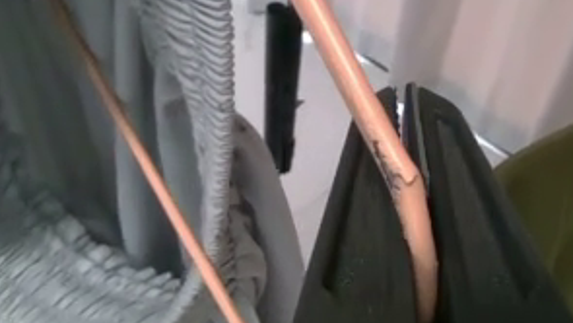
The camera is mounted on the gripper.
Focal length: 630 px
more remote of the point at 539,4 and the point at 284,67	the point at 539,4
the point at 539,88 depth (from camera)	141 cm
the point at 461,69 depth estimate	158 cm
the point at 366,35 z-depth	177 cm
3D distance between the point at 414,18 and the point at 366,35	28 cm
